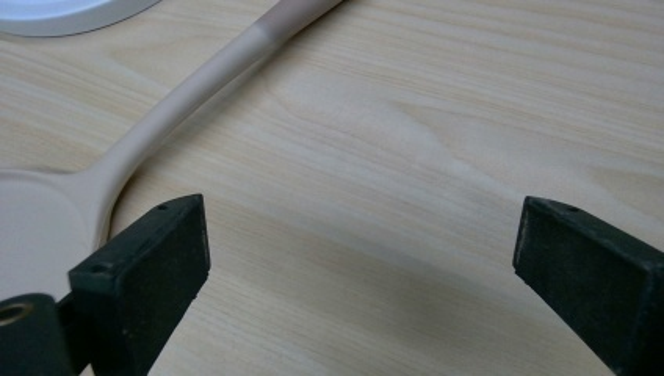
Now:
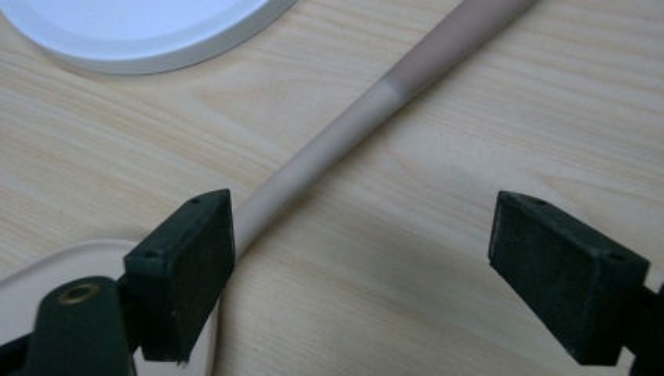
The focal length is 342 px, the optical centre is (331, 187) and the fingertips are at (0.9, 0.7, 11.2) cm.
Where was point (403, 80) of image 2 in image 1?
[273, 25]
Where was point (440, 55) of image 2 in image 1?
[308, 4]
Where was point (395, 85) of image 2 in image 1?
[265, 29]
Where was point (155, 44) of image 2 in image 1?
[67, 6]
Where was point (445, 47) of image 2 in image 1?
out of view
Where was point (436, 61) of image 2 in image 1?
[304, 10]
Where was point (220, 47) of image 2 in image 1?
[129, 9]
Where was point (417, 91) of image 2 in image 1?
[287, 35]
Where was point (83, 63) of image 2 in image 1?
[1, 24]
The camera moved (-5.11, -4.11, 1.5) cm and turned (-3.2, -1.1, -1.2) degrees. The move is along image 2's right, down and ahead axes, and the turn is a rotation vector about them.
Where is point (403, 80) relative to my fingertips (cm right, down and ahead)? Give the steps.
Match in image 1: (273, 25)
Lens distortion: small
Without the rotation = (273, 25) rotated by (3.2, 1.1, 1.2) degrees = (282, 0)
Disparity in x = 282 - 403 = -121 px
Pixels from centre = 282 - 331 = -49 px
Depth = (focal length * move right - pixels from centre * move ahead) / disparity = (342 * (-5.11) - (-49) * 1.5) / (-121) = (-1747.62 - (-73.5)) / (-121) = -1674.12 / (-121) = 13.8 cm
Right of the camera = (x - centre x) * depth / focal length = (403 - 331) * 13.8 / 342 = 2.9 cm
Down from the camera = (y - centre y) * depth / focal length = (80 - 187) * 13.8 / 342 = -4.3 cm
Offset = (right, down, depth) - fingertips = (2.9, -4.3, 13.8) - (0.9, 0.7, 11.2) = (2.0, -5.0, 2.6) cm
Between the fingers? no
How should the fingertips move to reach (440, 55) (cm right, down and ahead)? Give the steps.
Match in image 1: (308, 4)
Lens distortion: small
Without the rotation = (308, 4) rotated by (3.2, 1.1, 1.2) degrees = (318, -22)
Disparity in x = 318 - 440 = -122 px
Pixels from centre = 318 - 331 = -13 px
Depth = (focal length * move right - pixels from centre * move ahead) / disparity = (342 * (-5.11) - (-13) * 1.5) / (-122) = (-1747.62 - (-19.5)) / (-122) = -1728.12 / (-122) = 14.2 cm
Right of the camera = (x - centre x) * depth / focal length = (440 - 331) * 14.2 / 342 = 4.5 cm
Down from the camera = (y - centre y) * depth / focal length = (55 - 187) * 14.2 / 342 = -5.5 cm
Offset = (right, down, depth) - fingertips = (4.5, -5.5, 14.2) - (0.9, 0.7, 11.2) = (3.6, -6.2, 3.0) cm
Between the fingers? no
